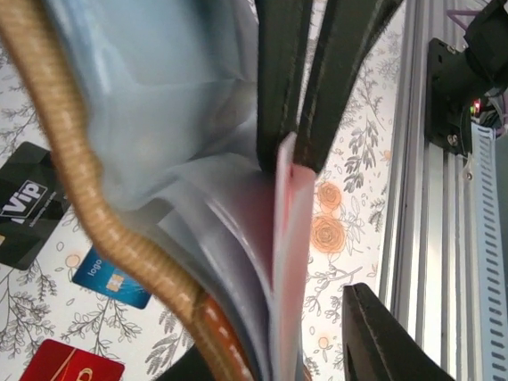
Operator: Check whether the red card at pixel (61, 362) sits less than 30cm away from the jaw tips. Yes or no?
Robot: Yes
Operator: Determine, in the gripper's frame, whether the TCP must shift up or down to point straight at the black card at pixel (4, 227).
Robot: Down
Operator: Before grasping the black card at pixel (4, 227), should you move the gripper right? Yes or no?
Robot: No
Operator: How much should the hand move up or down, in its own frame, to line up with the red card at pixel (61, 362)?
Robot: Down by 14.5cm
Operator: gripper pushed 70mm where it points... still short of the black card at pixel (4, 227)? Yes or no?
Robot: Yes
